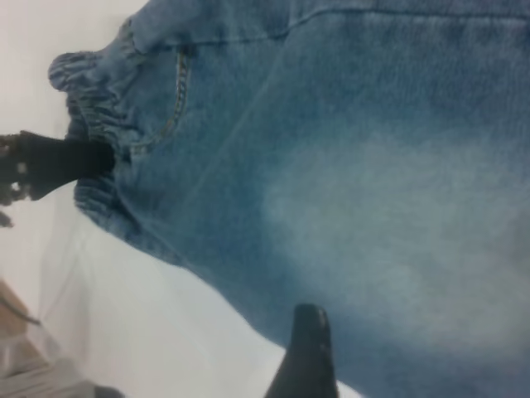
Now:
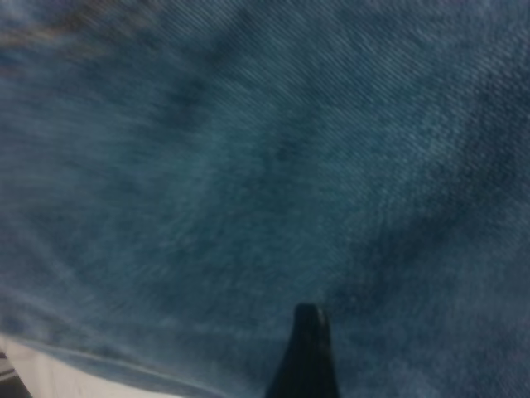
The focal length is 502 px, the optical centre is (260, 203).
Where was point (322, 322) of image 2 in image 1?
on the gripper
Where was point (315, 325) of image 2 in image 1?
on the gripper
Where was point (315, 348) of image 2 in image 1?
on the gripper
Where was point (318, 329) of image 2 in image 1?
on the gripper
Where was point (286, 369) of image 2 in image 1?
on the gripper
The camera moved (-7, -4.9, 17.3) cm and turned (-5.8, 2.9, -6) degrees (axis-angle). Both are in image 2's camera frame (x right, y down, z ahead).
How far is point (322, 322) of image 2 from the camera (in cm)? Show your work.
Same point in image 1: it moves with the camera, so can't triangulate
Depth by eye ~ 11.2 cm
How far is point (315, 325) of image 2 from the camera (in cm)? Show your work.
Same point in image 1: it moves with the camera, so can't triangulate
Depth by eye ~ 11.2 cm
